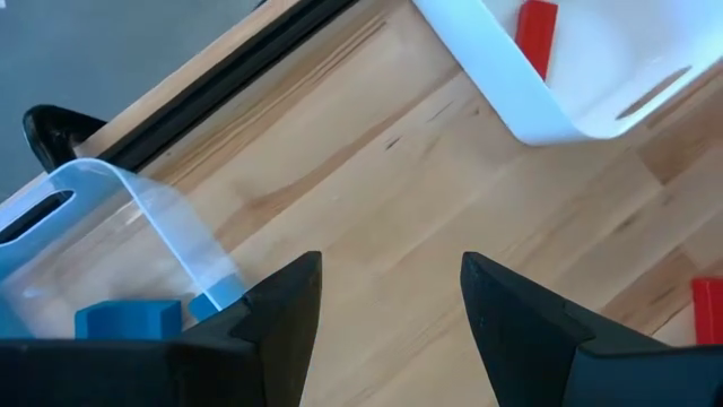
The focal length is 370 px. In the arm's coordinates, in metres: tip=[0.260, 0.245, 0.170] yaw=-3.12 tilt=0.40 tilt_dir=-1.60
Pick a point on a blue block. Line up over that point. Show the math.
Blue block: pixel (114, 320)
Going straight down, the gripper lands at: (373, 243)
Gap right in the image ≈ -0.190 m
Gap up in the image ≈ -0.054 m
Image right, in the arm's axes = (cos(yaw), sin(yaw)) = (cos(-3.12), sin(-3.12)) = (-1.000, -0.022)
Image up, in the arm's axes = (-sin(yaw), cos(yaw)) = (0.022, -1.000)
Move = gap right × image right + gap up × image up = -0.190 × (-1.000, -0.022) + (-0.054) × (0.022, -1.000) = (0.189, 0.058) m
New position = tip + move = (0.260, 0.245) + (0.189, 0.058) = (0.449, 0.303) m
Distance to move = √(0.189² + 0.058²) = 0.198 m
Already lined up (within 0.02 m)? 0.198 ≥ 0.02, so no
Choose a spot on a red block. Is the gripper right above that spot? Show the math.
Red block: pixel (536, 28)
Going straight down, the gripper lands at: (373, 243)
Gap right in the image ≈ 0.127 m
Gap up in the image ≈ 0.165 m
Image right, in the arm's axes = (cos(yaw), sin(yaw)) = (cos(-3.12), sin(-3.12)) = (-1.000, -0.022)
Image up, in the arm's axes = (-sin(yaw), cos(yaw)) = (0.022, -1.000)
Move = gap right × image right + gap up × image up = 0.127 × (-1.000, -0.022) + 0.165 × (0.022, -1.000) = (-0.123, -0.168) m
New position = tip + move = (0.260, 0.245) + (-0.123, -0.168) = (0.137, 0.077) m
Distance to move = √((-0.123)² + (-0.168)²) = 0.208 m
Lined up (within 0.02 m)? 0.208 ≥ 0.02, so no
